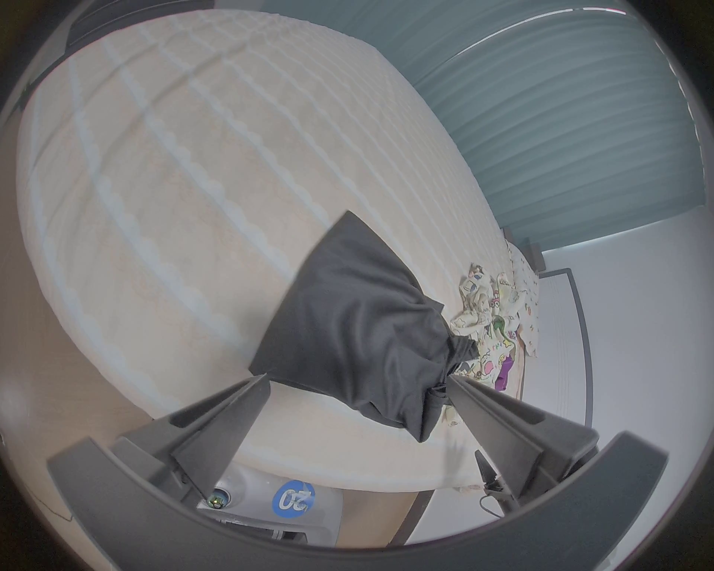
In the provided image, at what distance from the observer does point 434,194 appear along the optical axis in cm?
43.7

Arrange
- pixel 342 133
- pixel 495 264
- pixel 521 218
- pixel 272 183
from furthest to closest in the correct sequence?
pixel 521 218, pixel 495 264, pixel 342 133, pixel 272 183

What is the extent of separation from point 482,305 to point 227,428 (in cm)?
47.4

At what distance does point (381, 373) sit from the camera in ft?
0.564

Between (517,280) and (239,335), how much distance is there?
132.9cm

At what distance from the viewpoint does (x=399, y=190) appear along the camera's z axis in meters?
0.329

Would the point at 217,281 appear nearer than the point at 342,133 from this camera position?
Yes

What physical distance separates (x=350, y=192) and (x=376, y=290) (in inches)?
5.52

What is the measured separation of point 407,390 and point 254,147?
1.058ft

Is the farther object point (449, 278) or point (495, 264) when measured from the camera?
point (495, 264)

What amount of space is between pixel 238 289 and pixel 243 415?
0.104m

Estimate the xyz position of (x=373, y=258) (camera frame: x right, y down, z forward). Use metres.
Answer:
(0.020, -0.031, 0.223)

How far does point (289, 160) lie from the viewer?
0.194 m

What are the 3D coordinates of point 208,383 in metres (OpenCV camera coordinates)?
(-0.110, 0.073, 0.113)

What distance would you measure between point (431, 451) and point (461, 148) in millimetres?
1674

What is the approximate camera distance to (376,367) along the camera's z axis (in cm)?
17.0

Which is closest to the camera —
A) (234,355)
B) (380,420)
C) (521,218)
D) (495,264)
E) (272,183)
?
(234,355)

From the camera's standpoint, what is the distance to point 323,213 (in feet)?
0.698

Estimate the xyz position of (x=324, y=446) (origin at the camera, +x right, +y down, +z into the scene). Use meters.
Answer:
(-0.031, 0.162, 0.158)

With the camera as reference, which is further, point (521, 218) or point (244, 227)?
point (521, 218)

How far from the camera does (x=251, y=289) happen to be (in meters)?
0.150

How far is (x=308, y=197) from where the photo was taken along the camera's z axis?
0.203 m

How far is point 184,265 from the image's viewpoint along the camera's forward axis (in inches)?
4.63
